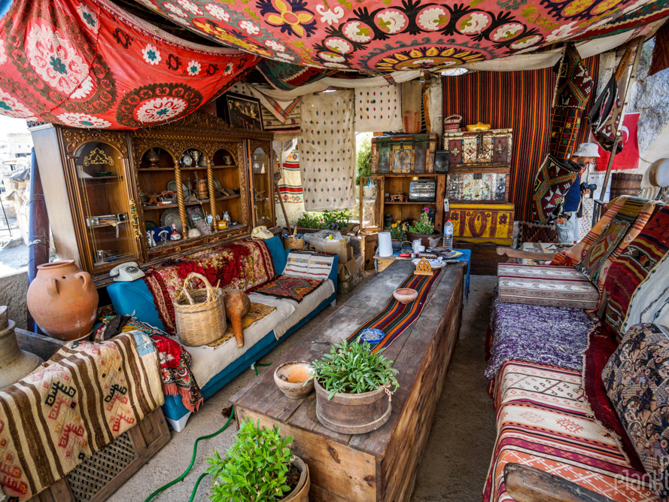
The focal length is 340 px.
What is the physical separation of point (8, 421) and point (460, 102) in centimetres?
575

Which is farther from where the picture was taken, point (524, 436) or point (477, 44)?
point (477, 44)

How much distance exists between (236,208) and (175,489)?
10.2ft

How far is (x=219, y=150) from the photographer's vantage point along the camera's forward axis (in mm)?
4202

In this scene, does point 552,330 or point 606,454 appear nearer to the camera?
point 606,454

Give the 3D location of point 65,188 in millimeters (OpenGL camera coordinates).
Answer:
(-1994, 462, -2457)

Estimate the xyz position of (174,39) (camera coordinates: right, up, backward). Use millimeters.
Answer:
(-1006, 1324, -2094)

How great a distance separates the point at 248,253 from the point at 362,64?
233 cm

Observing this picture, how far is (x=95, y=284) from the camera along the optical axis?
255 centimetres

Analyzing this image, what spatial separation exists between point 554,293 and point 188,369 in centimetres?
277

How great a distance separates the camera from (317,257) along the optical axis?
13.6ft

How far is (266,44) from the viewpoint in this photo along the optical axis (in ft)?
6.47

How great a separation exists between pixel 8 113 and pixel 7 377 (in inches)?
64.2

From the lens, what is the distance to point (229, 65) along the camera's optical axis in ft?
8.34

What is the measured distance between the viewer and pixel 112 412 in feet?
6.32

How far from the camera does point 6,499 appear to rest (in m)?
1.46

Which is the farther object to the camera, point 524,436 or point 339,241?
point 339,241

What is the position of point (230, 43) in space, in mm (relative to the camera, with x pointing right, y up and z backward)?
(-629, 1253, -2025)

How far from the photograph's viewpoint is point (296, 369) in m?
1.67

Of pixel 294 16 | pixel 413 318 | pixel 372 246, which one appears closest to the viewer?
pixel 294 16

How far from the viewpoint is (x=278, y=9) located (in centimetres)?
158

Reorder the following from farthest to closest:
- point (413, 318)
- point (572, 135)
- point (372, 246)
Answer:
point (372, 246), point (572, 135), point (413, 318)

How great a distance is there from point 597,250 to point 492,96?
303cm
